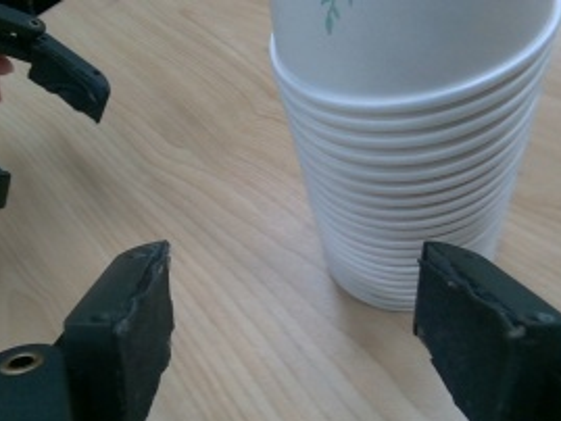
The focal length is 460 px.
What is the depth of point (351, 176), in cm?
12.6
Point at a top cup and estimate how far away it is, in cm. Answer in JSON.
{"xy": [370, 53], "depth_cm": 9.7}
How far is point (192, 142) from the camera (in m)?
0.283
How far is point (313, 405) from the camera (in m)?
0.174
